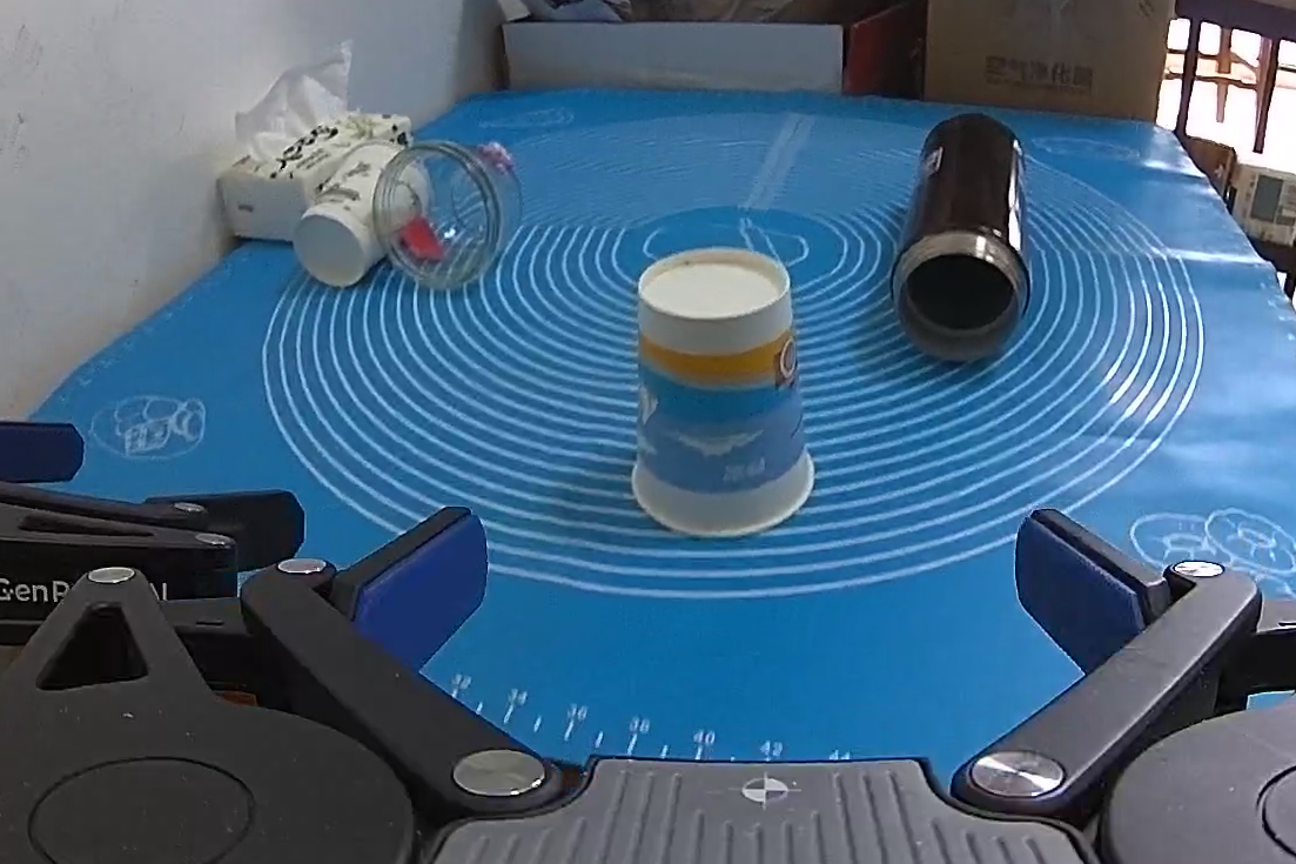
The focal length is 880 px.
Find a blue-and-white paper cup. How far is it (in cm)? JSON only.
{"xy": [723, 402], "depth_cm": 28.7}
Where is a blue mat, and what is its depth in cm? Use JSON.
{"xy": [535, 620], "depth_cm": 27.1}
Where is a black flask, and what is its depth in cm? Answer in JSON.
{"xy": [964, 243], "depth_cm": 37.9}
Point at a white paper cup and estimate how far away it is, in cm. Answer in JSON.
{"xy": [347, 226], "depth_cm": 45.6}
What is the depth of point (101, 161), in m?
0.42
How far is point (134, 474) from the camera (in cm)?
32.3
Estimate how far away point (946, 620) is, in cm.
27.0
